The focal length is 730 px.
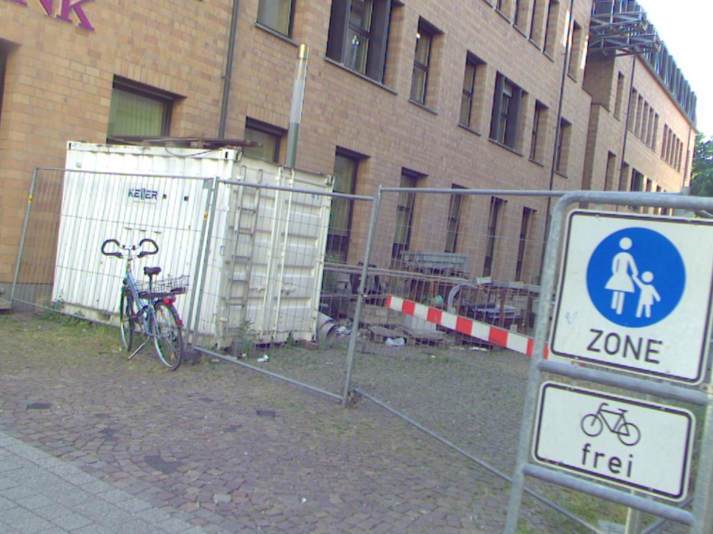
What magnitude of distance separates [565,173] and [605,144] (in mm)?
5563

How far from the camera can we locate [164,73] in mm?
11815

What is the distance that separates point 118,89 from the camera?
11522 mm

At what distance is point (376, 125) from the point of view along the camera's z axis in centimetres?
1729

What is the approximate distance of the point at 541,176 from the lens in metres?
27.2

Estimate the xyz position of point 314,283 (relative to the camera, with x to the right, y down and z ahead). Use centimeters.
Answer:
(-60, 23, 1037)

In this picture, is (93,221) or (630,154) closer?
(93,221)

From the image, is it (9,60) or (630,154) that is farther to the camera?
(630,154)

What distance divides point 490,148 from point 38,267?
52.2ft

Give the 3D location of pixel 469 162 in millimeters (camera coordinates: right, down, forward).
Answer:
(3385, -3043, 21880)

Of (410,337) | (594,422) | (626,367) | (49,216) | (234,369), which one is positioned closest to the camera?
(626,367)

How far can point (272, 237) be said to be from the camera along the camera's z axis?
9.37 metres

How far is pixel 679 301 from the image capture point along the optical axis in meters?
2.69

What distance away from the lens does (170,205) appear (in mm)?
8941

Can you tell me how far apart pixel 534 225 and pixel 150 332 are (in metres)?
21.8

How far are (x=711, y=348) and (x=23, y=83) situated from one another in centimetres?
971

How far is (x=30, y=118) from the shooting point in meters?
9.96

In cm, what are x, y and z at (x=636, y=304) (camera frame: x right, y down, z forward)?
(107, 14, 280)

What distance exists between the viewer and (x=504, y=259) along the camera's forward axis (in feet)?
82.5

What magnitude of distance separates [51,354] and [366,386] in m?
3.35

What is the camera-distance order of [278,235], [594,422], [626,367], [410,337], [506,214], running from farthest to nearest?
[506,214] > [410,337] > [278,235] > [594,422] > [626,367]

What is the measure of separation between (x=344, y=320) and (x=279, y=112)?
4155 mm

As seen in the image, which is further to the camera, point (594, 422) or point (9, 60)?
point (9, 60)
